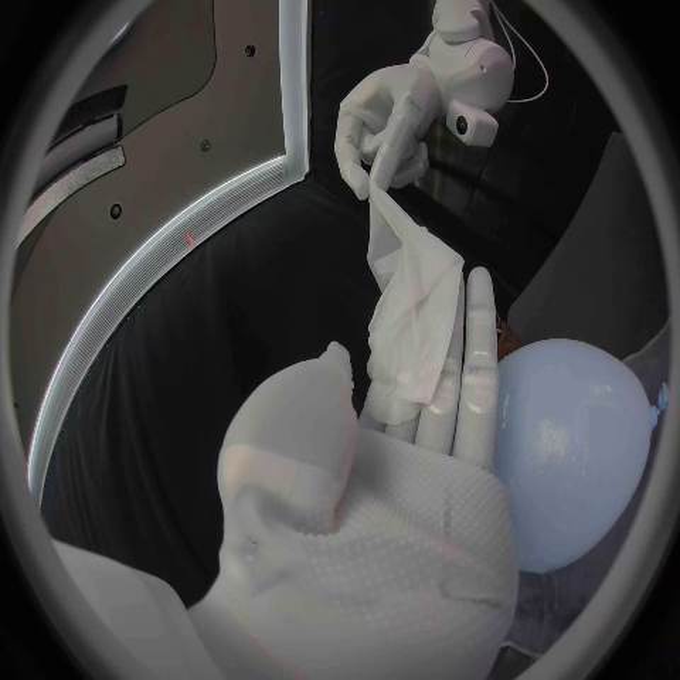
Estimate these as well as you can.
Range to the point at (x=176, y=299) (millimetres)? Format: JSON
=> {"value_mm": 876}
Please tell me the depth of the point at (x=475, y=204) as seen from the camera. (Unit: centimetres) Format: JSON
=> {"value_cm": 79.6}
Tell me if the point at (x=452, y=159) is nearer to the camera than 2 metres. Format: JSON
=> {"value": true}
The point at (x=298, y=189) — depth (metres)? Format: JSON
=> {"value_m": 1.295}
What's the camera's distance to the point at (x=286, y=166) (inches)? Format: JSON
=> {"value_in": 46.6}
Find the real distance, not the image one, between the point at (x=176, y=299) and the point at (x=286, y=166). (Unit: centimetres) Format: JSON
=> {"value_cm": 107.2}
